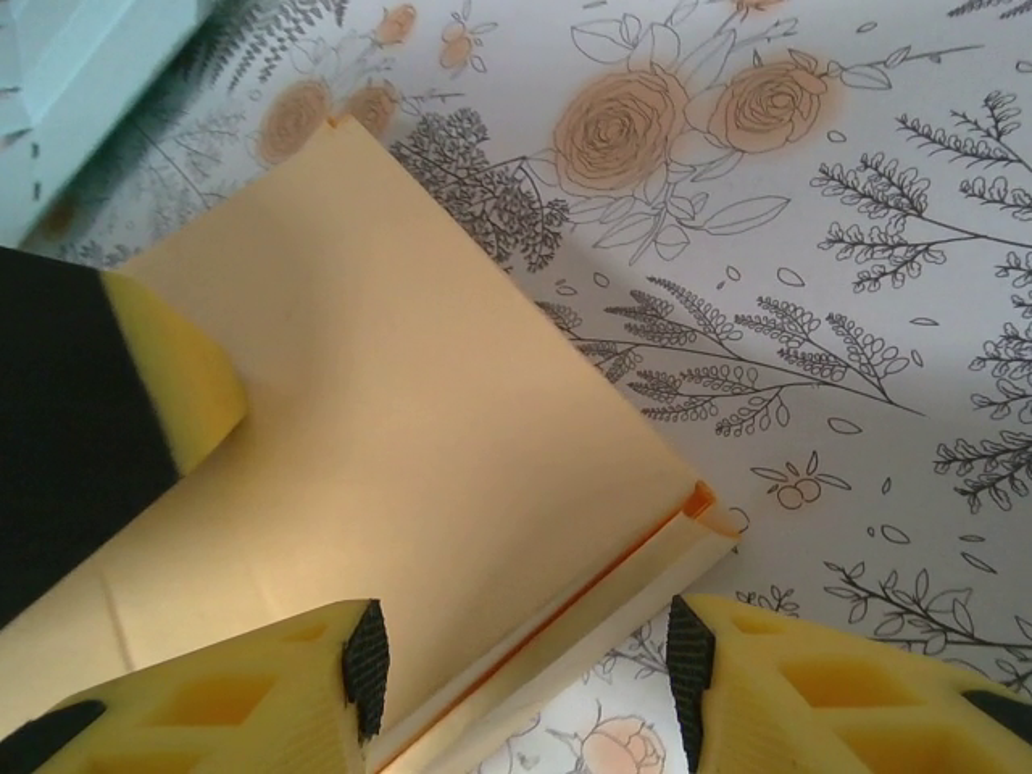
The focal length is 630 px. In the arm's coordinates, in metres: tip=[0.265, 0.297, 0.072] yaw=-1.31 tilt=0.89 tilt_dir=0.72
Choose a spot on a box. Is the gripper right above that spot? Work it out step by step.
Box: pixel (405, 405)
Going straight down, the gripper lands at: (582, 622)
Offset right in the image ≈ -0.031 m
Offset up in the image ≈ 0.041 m
Image right, in the arm's axes = (cos(yaw), sin(yaw)) = (cos(-1.31), sin(-1.31)) = (0.258, -0.966)
Image up, in the arm's axes = (-sin(yaw), cos(yaw)) = (0.966, 0.258)
Move = offset right × image right + offset up × image up = -0.031 × (0.258, -0.966) + 0.041 × (0.966, 0.258) = (0.032, 0.041) m
Target = tip + move = (0.265, 0.297) + (0.032, 0.041) = (0.297, 0.338) m
Distance to move = √(0.032² + 0.041²) = 0.052 m
Lined up (within 0.02 m)? 0.052 ≥ 0.02, so no
